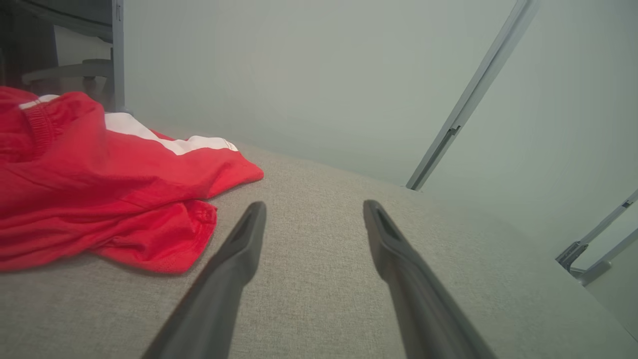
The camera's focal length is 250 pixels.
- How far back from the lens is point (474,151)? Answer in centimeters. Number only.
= 86
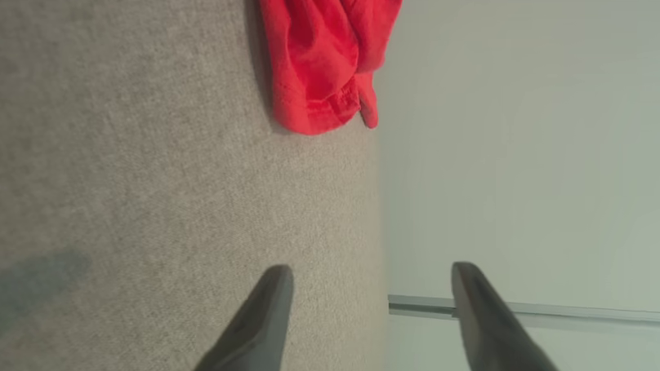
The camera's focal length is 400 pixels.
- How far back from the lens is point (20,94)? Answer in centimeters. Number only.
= 10
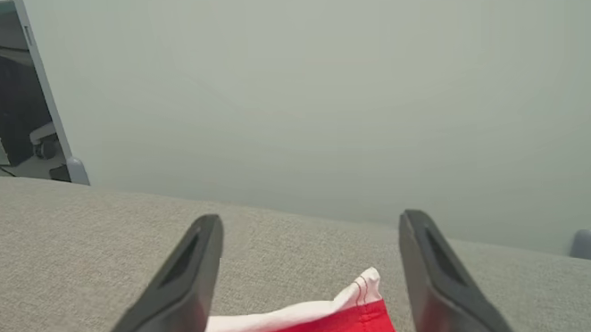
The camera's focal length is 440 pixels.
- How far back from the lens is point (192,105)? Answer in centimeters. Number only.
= 75
